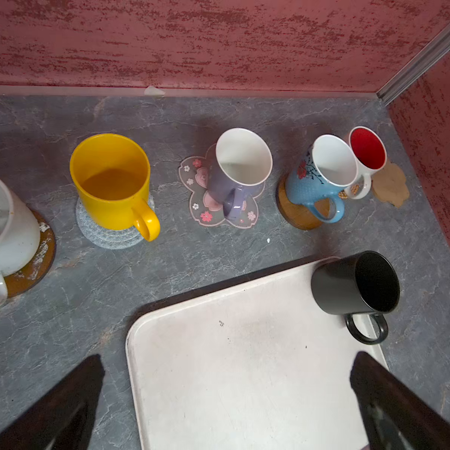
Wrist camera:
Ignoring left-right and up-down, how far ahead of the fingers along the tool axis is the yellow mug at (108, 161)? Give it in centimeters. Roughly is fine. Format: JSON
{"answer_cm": 27}
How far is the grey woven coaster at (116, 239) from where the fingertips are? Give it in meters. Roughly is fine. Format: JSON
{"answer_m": 0.30}
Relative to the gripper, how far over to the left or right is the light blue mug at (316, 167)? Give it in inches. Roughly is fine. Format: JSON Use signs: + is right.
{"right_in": 5}
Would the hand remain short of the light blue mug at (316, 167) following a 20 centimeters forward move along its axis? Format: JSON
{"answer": true}
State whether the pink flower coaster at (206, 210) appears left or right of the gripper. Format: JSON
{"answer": "left"}
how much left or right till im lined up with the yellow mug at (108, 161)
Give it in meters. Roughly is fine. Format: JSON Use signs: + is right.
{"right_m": -0.15}
